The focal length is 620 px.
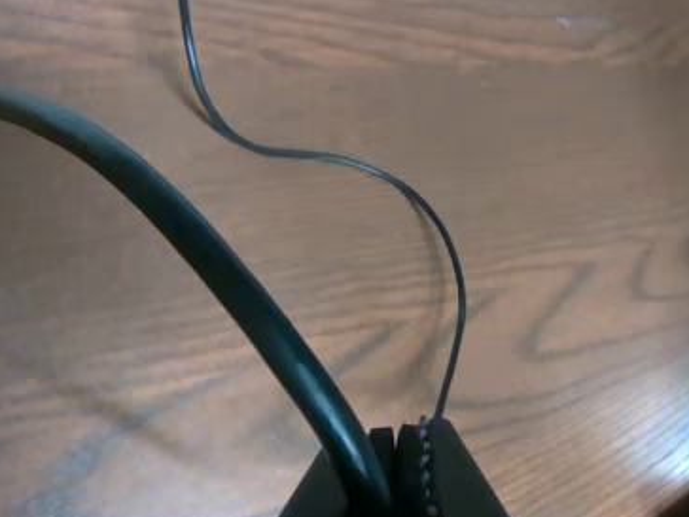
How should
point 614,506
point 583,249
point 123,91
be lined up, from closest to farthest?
point 123,91, point 614,506, point 583,249

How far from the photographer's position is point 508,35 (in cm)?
51.4

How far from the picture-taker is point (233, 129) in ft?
1.22

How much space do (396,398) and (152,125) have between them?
212mm

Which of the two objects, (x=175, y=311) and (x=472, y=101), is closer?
(x=175, y=311)

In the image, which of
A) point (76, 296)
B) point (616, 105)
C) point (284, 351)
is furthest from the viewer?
point (616, 105)

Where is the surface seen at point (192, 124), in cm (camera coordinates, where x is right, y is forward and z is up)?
(-8.7, 36.2, 7.8)

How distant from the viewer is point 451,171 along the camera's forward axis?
44.2cm

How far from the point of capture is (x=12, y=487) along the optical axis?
0.28m

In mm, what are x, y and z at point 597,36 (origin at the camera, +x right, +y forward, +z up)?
(248, 575, 217)

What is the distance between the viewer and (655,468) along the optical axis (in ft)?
1.50

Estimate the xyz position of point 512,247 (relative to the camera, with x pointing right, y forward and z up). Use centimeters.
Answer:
(12.5, 45.0, 0.9)

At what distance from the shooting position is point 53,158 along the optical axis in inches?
12.70

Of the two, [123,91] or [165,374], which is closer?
[165,374]

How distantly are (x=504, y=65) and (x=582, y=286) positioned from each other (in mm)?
194

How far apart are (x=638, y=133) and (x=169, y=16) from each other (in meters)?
0.43

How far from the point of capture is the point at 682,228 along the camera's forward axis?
1.823ft

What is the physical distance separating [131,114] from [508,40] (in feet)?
1.06

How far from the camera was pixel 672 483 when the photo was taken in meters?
0.46

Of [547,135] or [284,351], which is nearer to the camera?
[284,351]

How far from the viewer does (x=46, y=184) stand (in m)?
0.32

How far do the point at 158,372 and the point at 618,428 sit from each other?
333 millimetres

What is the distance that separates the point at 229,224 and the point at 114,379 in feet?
0.33
